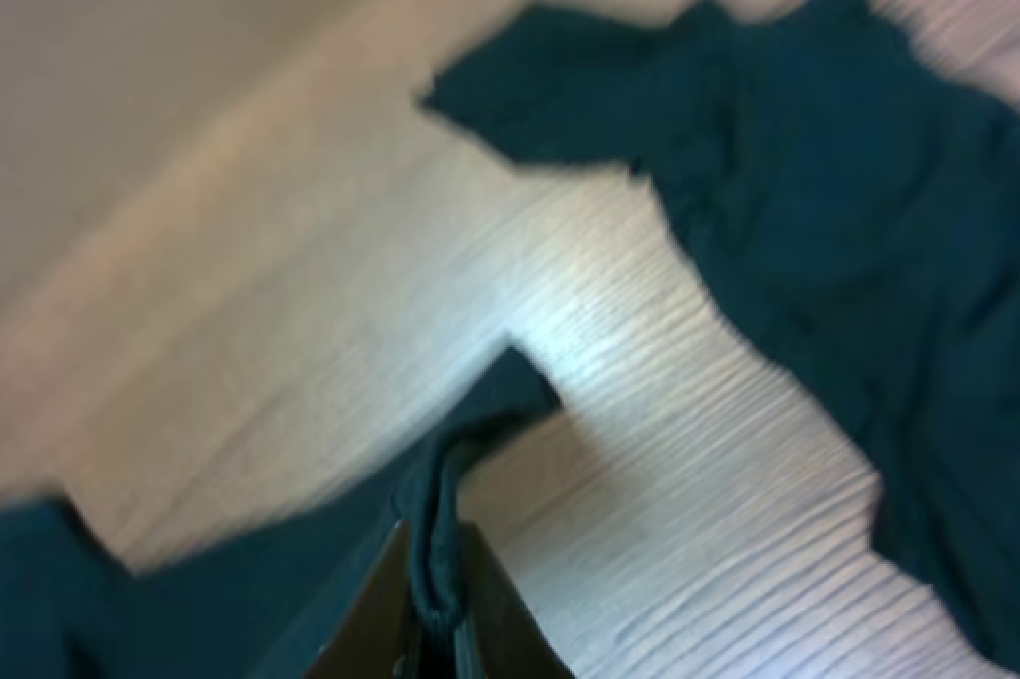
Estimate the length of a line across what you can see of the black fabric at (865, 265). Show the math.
True span ≈ 20.6 cm
Edges: (772, 360), (1015, 114)
Span in pixels = sqrt((1015 - 772)^2 + (360 - 114)^2) = 346 px
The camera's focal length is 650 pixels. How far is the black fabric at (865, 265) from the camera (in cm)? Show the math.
Depth = focal length * true span / span in pixels = 650 * 20.6 / 346 = 38.7 cm
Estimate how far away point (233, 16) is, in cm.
51.2
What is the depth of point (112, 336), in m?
0.571
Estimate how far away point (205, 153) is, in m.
0.572
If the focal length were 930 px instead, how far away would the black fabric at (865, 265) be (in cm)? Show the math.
Depth = focal length * true span / span in pixels = 930 * 20.6 / 346 = 55.4 cm
